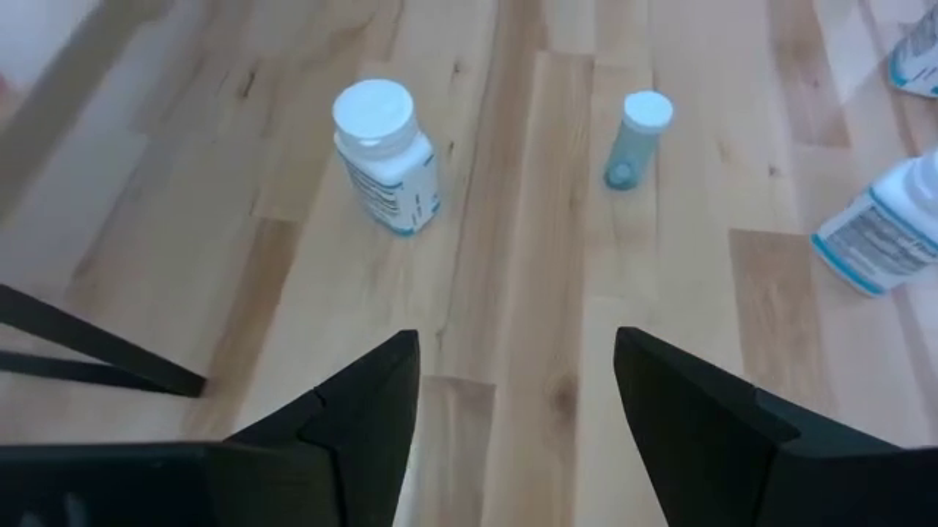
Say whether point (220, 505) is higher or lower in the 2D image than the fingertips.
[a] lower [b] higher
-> [a]
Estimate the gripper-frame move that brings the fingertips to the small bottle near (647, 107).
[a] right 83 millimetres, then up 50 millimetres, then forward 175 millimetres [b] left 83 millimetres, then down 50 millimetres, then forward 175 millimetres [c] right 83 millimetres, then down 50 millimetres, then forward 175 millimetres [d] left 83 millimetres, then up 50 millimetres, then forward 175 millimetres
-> [a]
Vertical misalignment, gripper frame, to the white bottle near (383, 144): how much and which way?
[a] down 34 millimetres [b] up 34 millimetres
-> [b]
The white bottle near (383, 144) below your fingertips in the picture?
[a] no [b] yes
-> [a]
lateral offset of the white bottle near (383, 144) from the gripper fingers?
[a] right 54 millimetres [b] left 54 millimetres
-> [b]
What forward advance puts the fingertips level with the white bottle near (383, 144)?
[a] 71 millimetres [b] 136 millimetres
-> [b]
